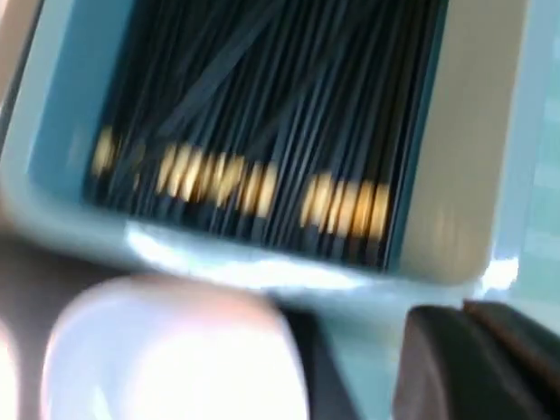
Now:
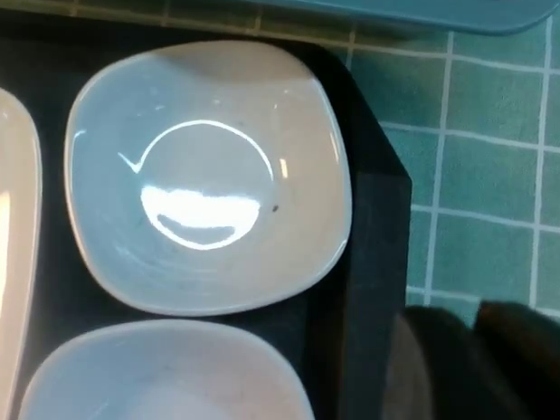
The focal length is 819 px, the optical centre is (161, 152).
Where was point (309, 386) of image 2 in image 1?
out of view
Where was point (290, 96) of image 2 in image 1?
[261, 344]
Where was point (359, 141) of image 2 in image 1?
[321, 386]
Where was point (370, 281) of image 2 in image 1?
out of view
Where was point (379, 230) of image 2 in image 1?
out of view
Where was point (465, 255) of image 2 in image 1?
out of view
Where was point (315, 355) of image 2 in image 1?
out of view
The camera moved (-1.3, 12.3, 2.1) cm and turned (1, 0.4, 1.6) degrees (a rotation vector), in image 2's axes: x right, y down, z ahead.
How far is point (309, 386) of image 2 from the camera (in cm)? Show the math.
Same point in image 1: out of view, so can't triangulate
Estimated depth: about 37.2 cm
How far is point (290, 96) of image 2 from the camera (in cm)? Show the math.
Same point in image 1: (261, 344)
Lens distortion: small
Corrected for the turn = (261, 344) rotated by (-1, -0.4, -1.6) degrees = (261, 356)
Shift in y = 356 - 96 = 260 px
Pixels from centre = 356 - 152 = 204 px
Depth = (focal length * move down - pixels from centre * move ahead) / shift = (819 * 12.3 - 204 * 2.1) / 260 = (10073.7 - 428.4) / 260 = 9645.3 / 260 = 37.1 cm
